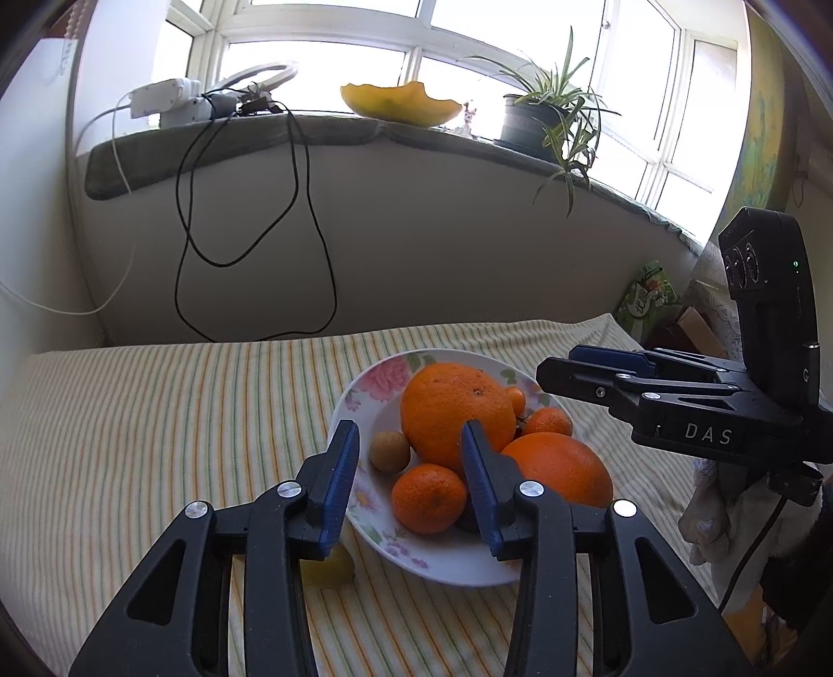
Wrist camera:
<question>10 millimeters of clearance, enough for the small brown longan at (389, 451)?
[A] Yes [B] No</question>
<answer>[B] No</answer>
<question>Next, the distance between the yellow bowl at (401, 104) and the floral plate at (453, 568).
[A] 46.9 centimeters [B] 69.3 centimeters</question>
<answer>[A] 46.9 centimeters</answer>
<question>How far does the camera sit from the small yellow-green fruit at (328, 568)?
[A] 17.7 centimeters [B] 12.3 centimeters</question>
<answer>[B] 12.3 centimeters</answer>
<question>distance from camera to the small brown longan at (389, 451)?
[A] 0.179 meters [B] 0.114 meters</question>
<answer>[A] 0.179 meters</answer>
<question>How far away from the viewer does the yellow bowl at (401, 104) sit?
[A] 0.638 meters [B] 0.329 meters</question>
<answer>[B] 0.329 meters</answer>
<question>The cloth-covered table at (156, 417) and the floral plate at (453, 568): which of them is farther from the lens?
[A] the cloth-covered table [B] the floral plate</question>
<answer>[A] the cloth-covered table</answer>
